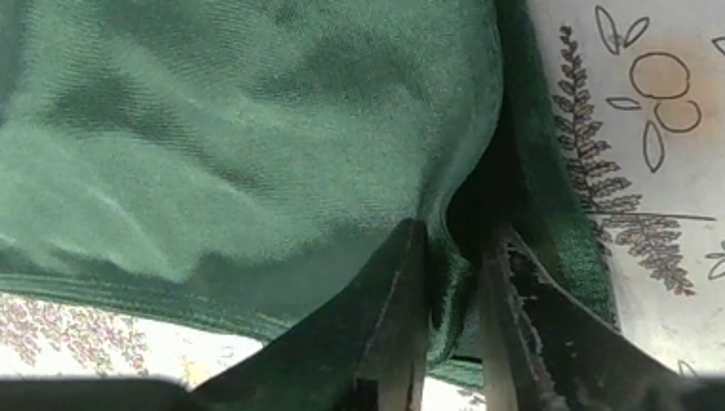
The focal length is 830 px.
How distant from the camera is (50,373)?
323 mm

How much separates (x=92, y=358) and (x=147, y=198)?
10.3 cm

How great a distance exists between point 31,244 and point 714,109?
0.212 metres

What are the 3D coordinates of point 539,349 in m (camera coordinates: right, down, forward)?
(0.019, 0.015, 0.086)

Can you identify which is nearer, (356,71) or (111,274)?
(356,71)

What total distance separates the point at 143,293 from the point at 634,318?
14.6 cm

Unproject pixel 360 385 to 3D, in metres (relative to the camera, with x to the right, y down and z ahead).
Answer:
(0.000, 0.016, 0.077)

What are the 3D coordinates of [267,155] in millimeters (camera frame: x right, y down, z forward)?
(-19, -11, 174)

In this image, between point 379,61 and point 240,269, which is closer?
point 379,61

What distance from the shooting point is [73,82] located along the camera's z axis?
0.664ft

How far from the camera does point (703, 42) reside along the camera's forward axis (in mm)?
108

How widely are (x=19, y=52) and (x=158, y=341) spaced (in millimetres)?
94

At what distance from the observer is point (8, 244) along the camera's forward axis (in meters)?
0.270

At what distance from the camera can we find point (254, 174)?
0.181 meters

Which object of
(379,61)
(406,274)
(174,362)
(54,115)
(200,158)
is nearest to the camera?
(406,274)

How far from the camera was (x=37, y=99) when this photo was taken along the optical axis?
0.215 m

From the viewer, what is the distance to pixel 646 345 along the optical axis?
14.4 centimetres

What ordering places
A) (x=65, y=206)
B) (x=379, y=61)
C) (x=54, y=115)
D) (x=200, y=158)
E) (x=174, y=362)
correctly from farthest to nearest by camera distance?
(x=174, y=362)
(x=65, y=206)
(x=54, y=115)
(x=200, y=158)
(x=379, y=61)

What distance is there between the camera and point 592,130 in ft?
0.414

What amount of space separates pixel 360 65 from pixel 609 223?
0.051 metres

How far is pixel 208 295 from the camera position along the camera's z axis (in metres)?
0.221

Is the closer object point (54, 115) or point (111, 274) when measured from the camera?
point (54, 115)

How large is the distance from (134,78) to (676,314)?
0.125 meters
